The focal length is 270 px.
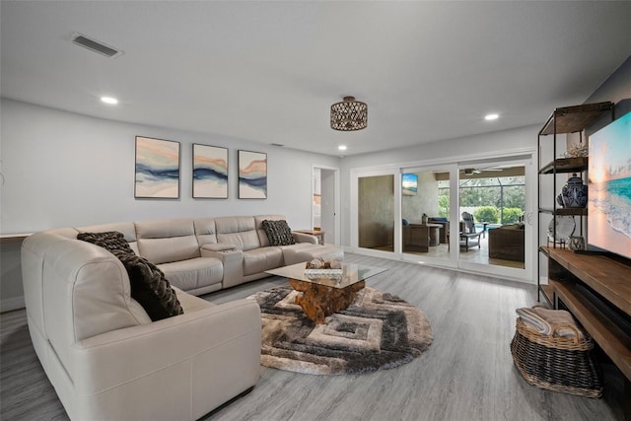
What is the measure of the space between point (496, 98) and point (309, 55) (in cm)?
222

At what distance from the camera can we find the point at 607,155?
1976 millimetres

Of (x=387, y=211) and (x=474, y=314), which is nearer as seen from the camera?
(x=474, y=314)

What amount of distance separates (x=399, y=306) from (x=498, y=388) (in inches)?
52.6

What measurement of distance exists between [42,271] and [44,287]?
0.10m

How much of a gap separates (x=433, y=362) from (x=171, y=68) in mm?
3207

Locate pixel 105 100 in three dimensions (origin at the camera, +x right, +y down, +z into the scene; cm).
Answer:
(-235, -123, 304)

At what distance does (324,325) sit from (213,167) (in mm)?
3325

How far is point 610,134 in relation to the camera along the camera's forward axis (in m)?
1.95

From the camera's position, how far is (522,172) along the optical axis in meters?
4.23

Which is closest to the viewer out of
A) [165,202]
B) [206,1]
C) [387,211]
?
[206,1]

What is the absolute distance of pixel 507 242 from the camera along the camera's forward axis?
4.49 metres

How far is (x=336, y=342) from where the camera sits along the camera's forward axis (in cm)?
228

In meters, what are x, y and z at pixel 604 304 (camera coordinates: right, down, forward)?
(2.20, 0.71, 2.08)

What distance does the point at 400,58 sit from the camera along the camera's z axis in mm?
2174

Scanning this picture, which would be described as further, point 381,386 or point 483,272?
point 483,272

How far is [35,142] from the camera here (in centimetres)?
320

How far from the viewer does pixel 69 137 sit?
11.2 ft

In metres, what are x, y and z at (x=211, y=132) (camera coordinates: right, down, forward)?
(-1.71, -1.28, 4.48)

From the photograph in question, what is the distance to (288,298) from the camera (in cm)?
334

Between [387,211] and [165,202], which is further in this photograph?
[387,211]

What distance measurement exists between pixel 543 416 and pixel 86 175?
497cm

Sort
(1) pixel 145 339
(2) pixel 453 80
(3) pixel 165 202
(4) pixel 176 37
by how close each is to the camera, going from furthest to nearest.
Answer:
(3) pixel 165 202 > (2) pixel 453 80 > (4) pixel 176 37 > (1) pixel 145 339
